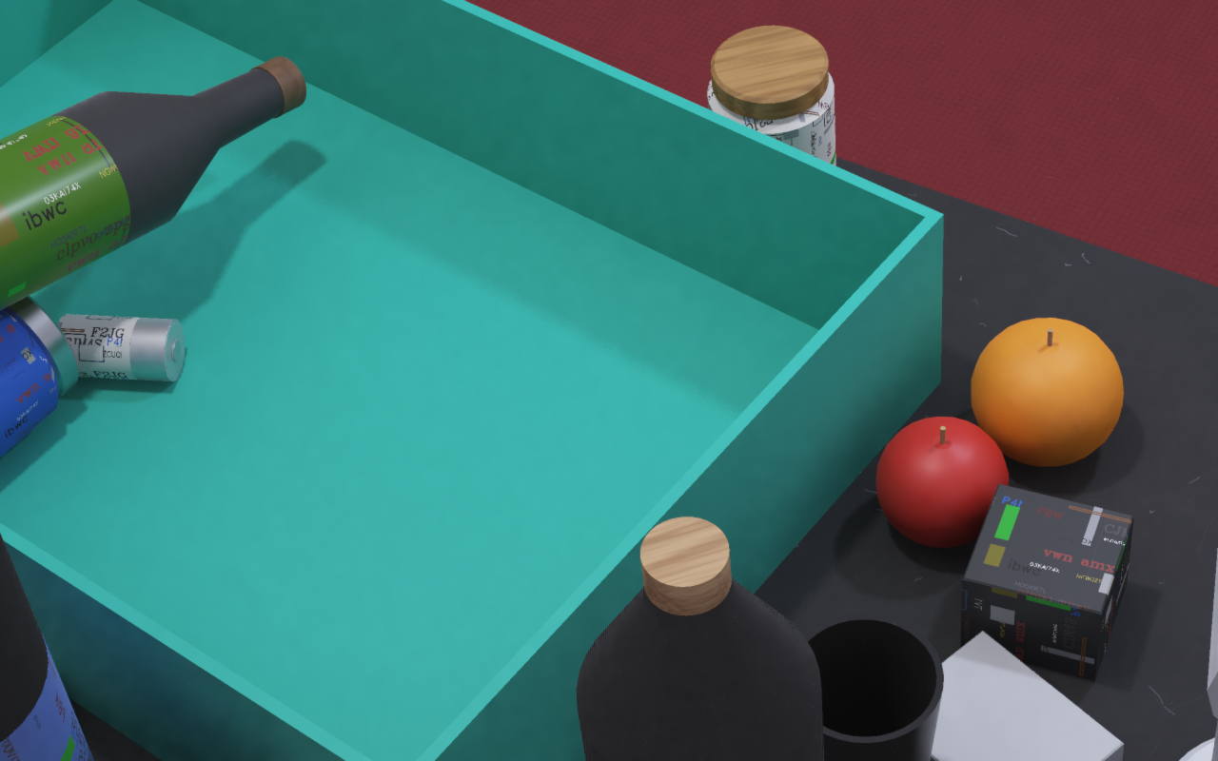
**Quick one: the battery at (126, 346) or the box at (1047, 579), which is farther out from the camera?**
The battery

**Does a 0.2 ft opening suffice to grasp the battery at (126, 346) across its width?**
Yep

**Does a 0.5 ft opening suffice to grasp the box at (1047, 579) across its width?**
Yep

